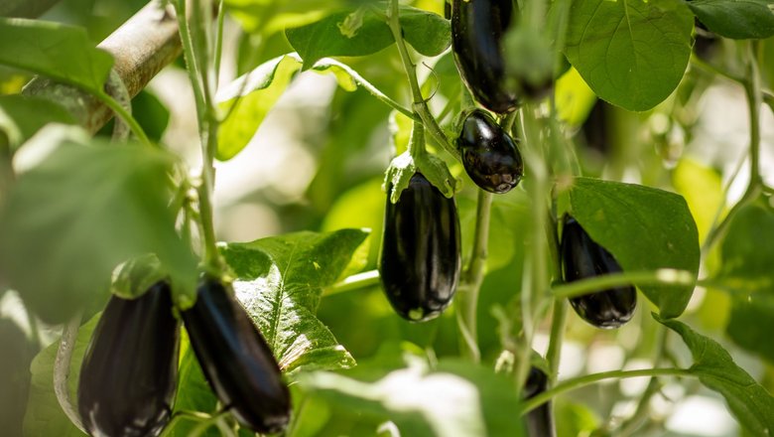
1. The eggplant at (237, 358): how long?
13cm
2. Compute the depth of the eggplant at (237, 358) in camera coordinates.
114cm
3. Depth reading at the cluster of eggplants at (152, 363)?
115cm
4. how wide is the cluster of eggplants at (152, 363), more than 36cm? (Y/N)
N
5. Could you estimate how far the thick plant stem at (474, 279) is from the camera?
141cm
